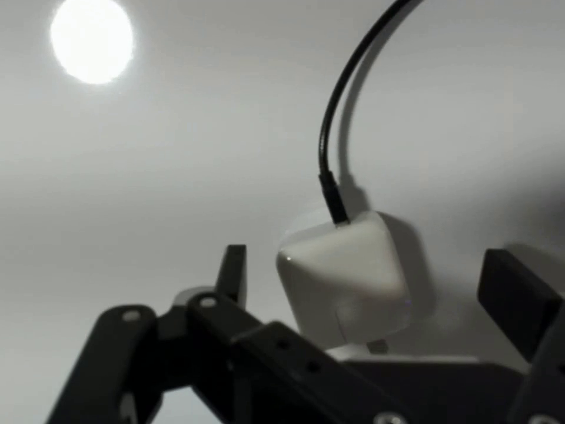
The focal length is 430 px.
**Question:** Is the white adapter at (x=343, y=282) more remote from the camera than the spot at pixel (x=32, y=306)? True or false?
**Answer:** False

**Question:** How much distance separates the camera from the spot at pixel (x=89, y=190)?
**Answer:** About 19.8 cm

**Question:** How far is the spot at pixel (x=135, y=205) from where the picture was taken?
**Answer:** About 19.7 cm

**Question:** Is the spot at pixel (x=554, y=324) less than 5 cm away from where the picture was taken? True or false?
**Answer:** False

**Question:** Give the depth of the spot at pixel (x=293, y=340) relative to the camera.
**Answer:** About 9.2 cm

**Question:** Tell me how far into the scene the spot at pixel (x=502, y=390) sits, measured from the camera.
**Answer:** About 8.7 cm

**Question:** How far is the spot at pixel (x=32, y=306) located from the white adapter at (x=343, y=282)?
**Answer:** About 15.5 cm

